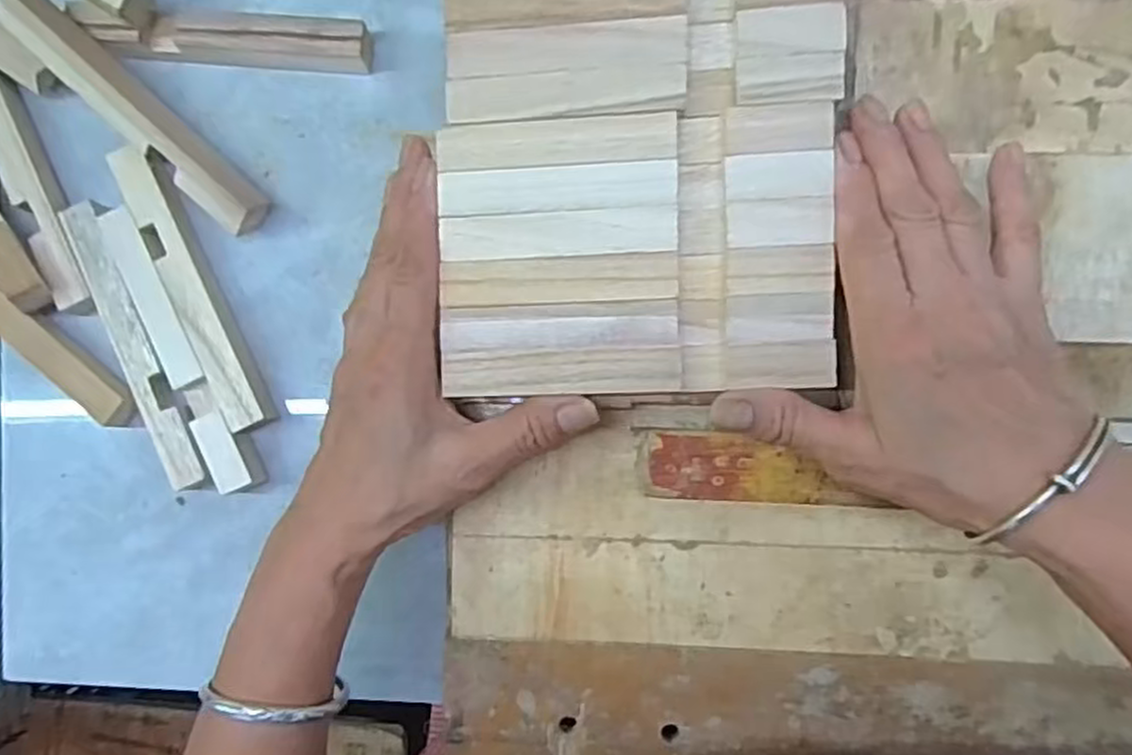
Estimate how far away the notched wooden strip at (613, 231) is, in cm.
29.0
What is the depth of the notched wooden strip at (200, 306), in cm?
36.9
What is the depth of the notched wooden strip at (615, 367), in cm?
29.1
